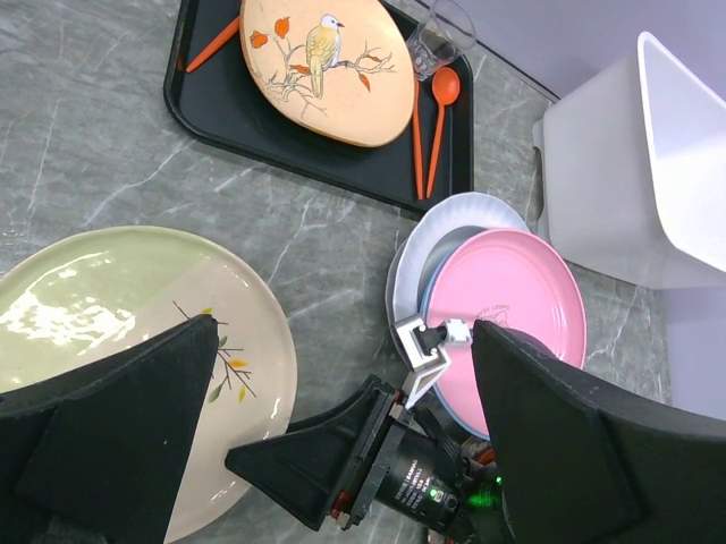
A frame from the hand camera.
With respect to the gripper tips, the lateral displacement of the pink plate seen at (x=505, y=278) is 6 inches to the right.
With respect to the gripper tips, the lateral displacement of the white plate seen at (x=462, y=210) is 4 inches to the right.
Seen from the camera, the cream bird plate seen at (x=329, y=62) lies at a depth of 18 inches.
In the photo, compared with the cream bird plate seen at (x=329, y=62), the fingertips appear lower.
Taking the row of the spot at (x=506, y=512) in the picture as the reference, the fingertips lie above it.
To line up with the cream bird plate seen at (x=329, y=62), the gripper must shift left.
